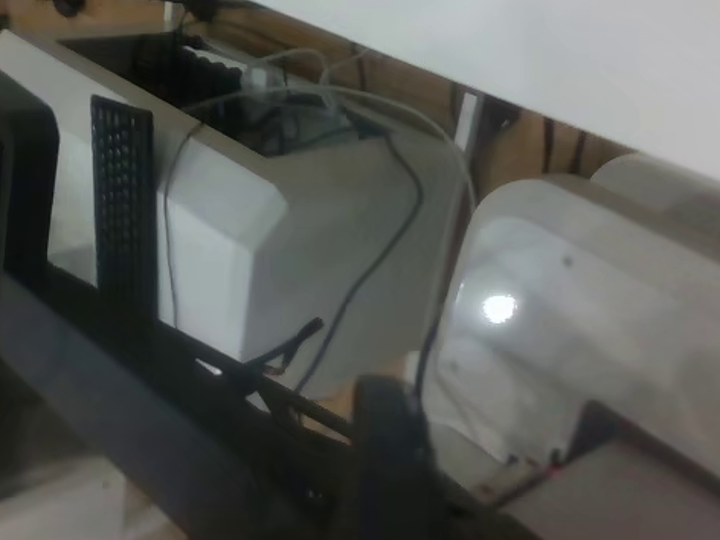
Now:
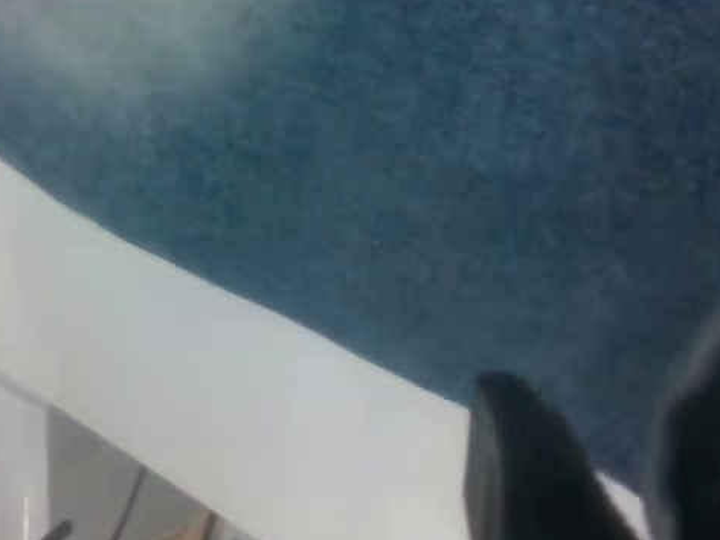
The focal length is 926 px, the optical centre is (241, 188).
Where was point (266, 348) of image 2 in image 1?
out of view
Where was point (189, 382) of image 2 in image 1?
[691, 68]
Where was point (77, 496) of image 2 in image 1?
[262, 336]
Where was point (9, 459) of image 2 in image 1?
[210, 294]
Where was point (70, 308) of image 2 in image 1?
[569, 23]
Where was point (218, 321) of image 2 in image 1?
out of view
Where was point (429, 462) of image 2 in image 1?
out of view
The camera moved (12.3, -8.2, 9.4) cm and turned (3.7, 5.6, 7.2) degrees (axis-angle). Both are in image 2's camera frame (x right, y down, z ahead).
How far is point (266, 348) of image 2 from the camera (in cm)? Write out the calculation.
Match in image 1: out of view, so can't triangulate
Estimated depth ≈ 20.5 cm
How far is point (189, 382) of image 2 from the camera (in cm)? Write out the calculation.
Match in image 1: (691, 68)
Lens distortion: small
Corrected for the turn = (691, 68) rotated by (-3.7, -5.6, -7.2) degrees = (567, 85)
Shift in x = 567 - 189 = 378 px
Pixels from centre = 567 - 241 = 326 px
Depth = (focal length * move right - pixels from centre * move ahead) / shift = (926 * 12.3 - 326 * 9.4) / 378 = (11389.8 - 3064.4) / 378 = 8325.4 / 378 = 22.0 cm
